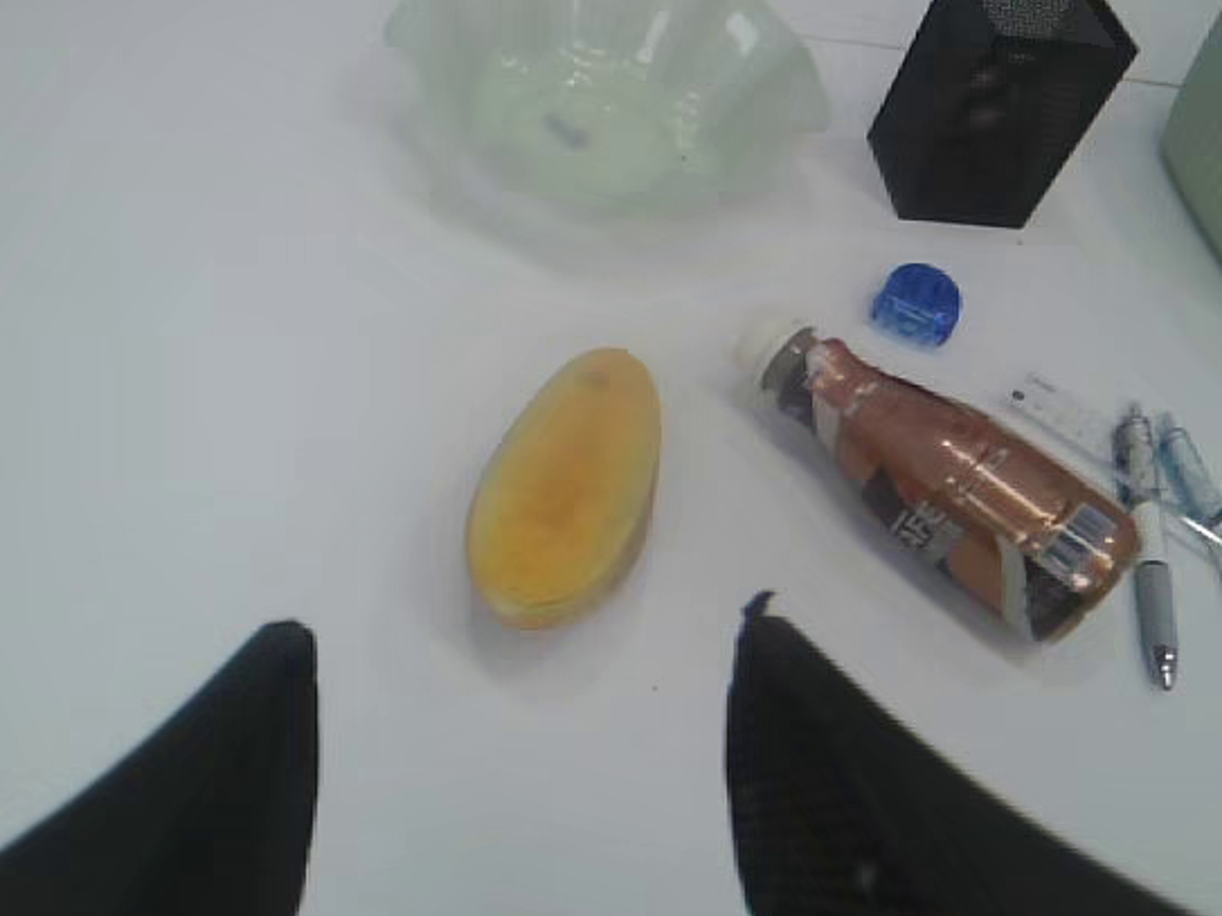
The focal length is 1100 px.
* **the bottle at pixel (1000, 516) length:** 15.8 centimeters
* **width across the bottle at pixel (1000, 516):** 5.4 centimeters
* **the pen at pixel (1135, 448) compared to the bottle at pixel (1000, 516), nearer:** the bottle
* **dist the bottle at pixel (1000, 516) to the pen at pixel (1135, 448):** 13.4 centimeters
